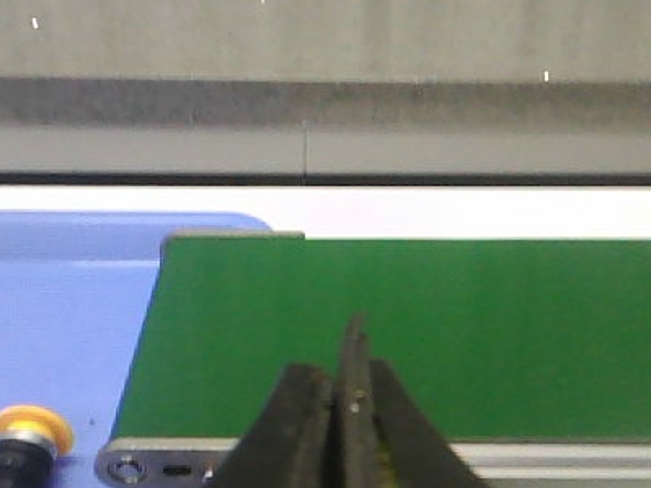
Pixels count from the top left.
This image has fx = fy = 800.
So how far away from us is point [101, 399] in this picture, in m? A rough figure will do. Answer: Roughly 0.44 meters.
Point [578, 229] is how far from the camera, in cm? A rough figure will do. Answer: Approximately 58 centimeters.
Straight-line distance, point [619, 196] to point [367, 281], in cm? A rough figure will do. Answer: That's roughly 30 centimeters.
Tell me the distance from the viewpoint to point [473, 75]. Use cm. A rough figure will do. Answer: 59 centimeters, roughly.
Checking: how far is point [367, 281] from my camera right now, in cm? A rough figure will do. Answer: About 42 centimeters from the camera.
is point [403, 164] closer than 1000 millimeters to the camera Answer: Yes
